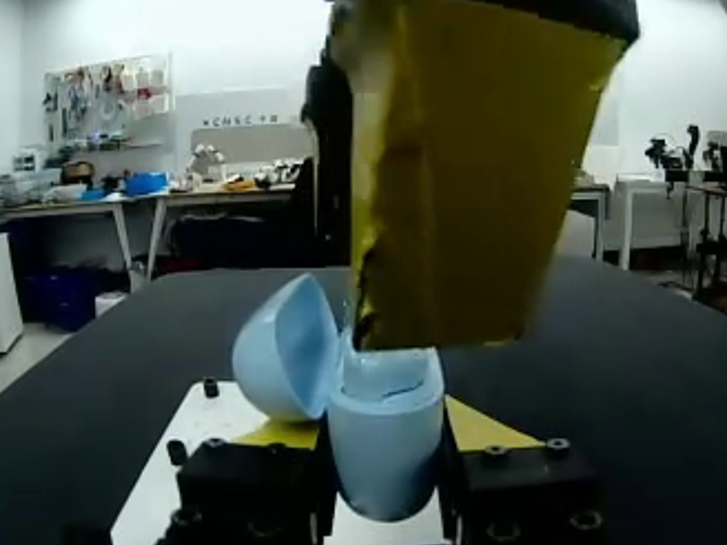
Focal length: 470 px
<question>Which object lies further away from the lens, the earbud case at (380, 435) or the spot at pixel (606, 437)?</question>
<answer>The spot at pixel (606, 437)</answer>
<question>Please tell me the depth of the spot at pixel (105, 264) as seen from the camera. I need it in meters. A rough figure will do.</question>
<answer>2.93 meters</answer>
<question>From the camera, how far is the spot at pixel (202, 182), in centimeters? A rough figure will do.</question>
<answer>282 centimeters</answer>
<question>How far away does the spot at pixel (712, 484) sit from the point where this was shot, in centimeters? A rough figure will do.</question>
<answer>18 centimeters</answer>
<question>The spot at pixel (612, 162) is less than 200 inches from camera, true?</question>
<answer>Yes</answer>
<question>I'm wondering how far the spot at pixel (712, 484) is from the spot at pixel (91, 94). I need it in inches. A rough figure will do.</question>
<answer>146 inches</answer>
